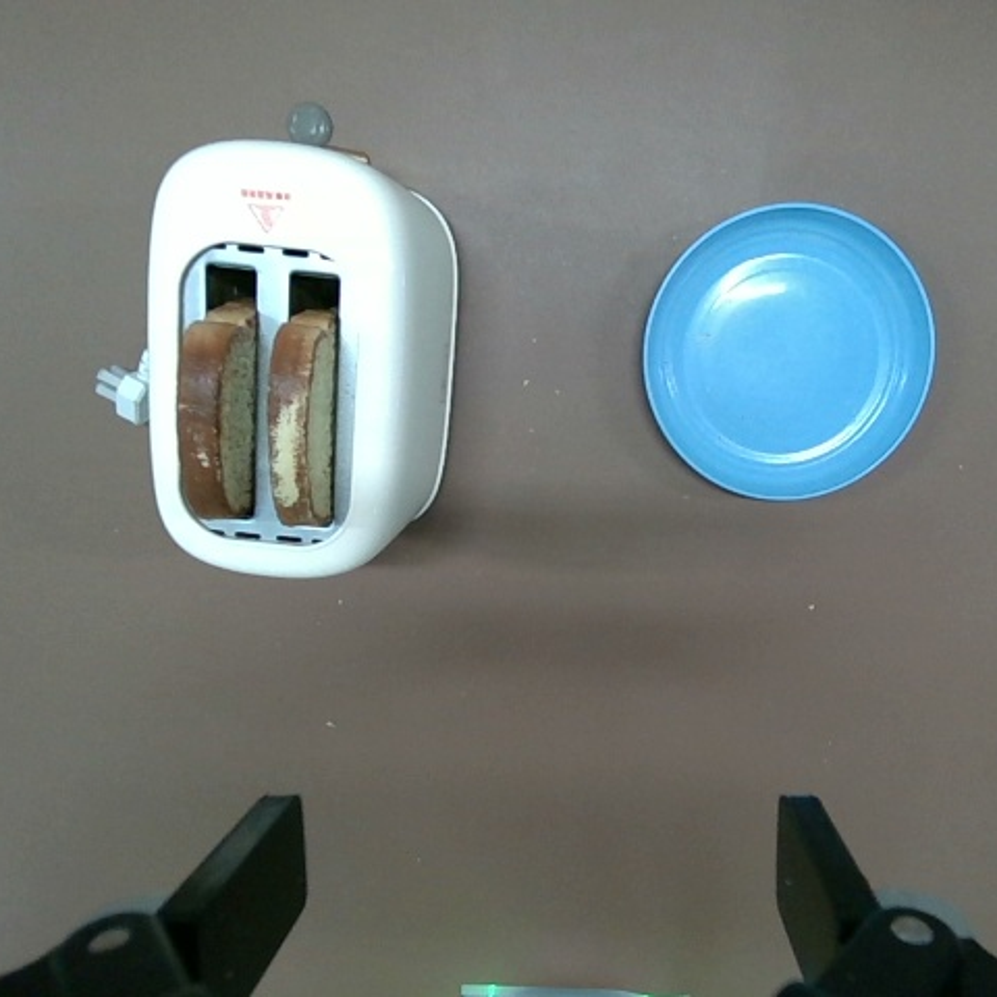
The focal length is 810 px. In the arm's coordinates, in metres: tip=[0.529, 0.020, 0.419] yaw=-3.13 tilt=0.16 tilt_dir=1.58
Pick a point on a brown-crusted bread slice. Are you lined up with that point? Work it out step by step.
Brown-crusted bread slice: at (217, 372)
Going straight down, the gripper lands at: (579, 449)
Error right in the image ~ -0.160 m
Error up in the image ~ 0.075 m
Image right, in the arm's axes = (cos(yaw), sin(yaw)) = (cos(-3.13), sin(-3.13)) = (-1.000, -0.012)
Image up, in the arm's axes = (-sin(yaw), cos(yaw)) = (0.012, -1.000)
Move = error right * image right + error up * image up = -0.160 * (-1.000, -0.012) + 0.075 * (0.012, -1.000) = (0.161, -0.073) m
New position = tip + move = (0.529, 0.020) + (0.161, -0.073) = (0.690, -0.053) m
Length of the move = sqrt(0.161**2 + (-0.073)**2) = 0.177 m
Lined up (within 0.02 m)? 0.177 >= 0.02, so no
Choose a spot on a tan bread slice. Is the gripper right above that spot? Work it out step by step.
Tan bread slice: at (304, 364)
Going straight down, the gripper lands at: (579, 449)
Error right in the image ~ -0.119 m
Error up in the image ~ 0.078 m
Image right, in the arm's axes = (cos(yaw), sin(yaw)) = (cos(-3.13), sin(-3.13)) = (-1.000, -0.012)
Image up, in the arm's axes = (-sin(yaw), cos(yaw)) = (0.012, -1.000)
Move = error right * image right + error up * image up = -0.119 * (-1.000, -0.012) + 0.078 * (0.012, -1.000) = (0.120, -0.077) m
New position = tip + move = (0.529, 0.020) + (0.120, -0.077) = (0.649, -0.057) m
Length of the move = sqrt(0.120**2 + (-0.077)**2) = 0.143 m
Lined up (within 0.02 m)? 0.143 >= 0.02, so no
